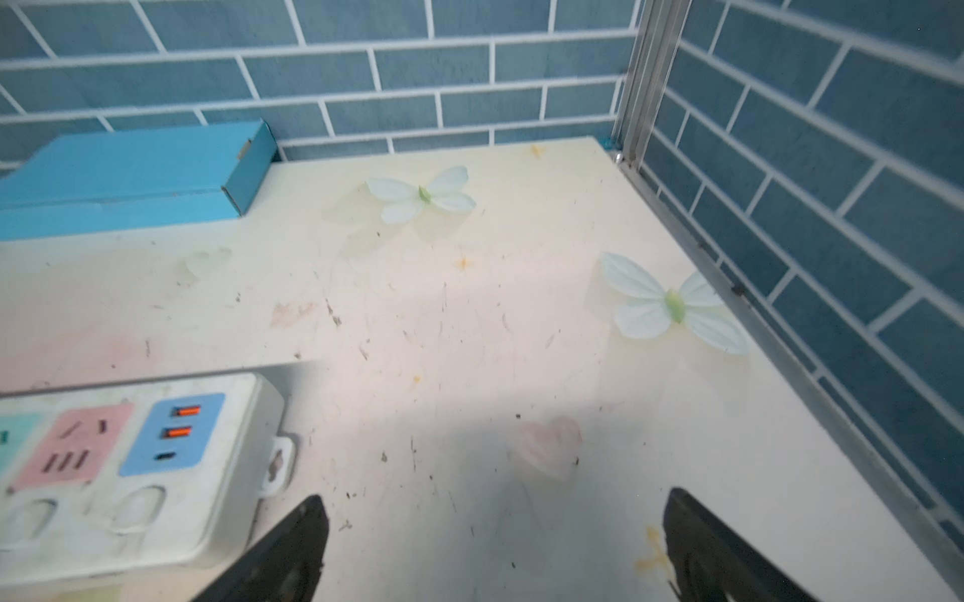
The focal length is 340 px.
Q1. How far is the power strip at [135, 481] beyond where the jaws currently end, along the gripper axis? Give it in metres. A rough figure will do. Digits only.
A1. 0.04

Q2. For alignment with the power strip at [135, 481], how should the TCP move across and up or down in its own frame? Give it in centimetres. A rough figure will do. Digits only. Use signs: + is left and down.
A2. (+15, +4)

